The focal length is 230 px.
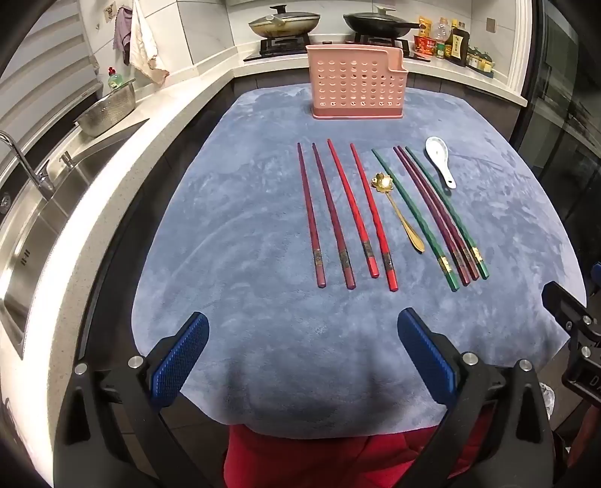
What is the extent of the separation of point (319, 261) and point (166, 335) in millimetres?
182

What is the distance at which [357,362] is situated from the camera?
6.88 inches

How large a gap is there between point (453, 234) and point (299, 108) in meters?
0.397

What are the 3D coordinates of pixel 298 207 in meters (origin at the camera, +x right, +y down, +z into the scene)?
(-0.003, -0.044, 0.276)

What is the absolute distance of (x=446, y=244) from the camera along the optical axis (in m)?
0.226

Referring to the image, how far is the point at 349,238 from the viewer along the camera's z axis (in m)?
0.245

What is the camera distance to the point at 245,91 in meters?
0.719

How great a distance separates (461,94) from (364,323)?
101.8 centimetres

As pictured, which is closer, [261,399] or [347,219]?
[261,399]

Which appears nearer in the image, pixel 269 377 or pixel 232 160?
pixel 269 377

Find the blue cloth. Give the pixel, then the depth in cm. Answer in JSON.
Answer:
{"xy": [243, 263], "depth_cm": 24.1}

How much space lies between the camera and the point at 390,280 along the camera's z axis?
0.686 ft

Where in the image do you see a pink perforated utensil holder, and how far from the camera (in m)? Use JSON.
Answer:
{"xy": [357, 86], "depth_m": 0.339}

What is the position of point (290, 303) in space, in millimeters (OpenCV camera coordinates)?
(-10, 56, 212)

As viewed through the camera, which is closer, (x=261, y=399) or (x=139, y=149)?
(x=261, y=399)

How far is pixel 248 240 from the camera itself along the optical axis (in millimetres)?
257

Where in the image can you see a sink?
[45, 210]

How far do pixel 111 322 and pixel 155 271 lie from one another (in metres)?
0.116

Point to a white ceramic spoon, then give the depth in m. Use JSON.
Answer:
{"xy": [440, 160], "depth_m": 0.299}

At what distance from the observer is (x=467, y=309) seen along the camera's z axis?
18.2cm

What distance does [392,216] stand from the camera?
25.6 cm

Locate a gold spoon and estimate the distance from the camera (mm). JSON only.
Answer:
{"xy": [398, 214], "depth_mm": 256}

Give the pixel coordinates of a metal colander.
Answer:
(108,110)
